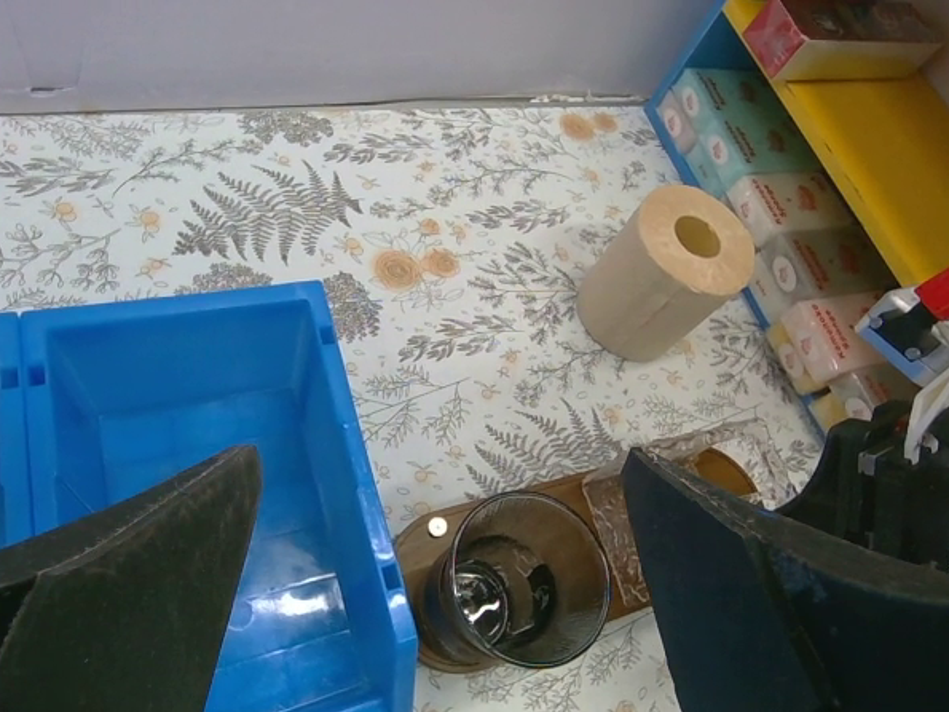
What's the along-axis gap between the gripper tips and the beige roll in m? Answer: The forward offset of the beige roll from the gripper's fingertips along the tool axis is 0.291 m.
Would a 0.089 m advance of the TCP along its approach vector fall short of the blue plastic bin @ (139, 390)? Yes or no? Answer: yes
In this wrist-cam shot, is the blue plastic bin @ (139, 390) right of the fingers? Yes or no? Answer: no
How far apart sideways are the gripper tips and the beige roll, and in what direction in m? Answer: Laterally, the beige roll lies away from the gripper tips by 0.173 m to the right.
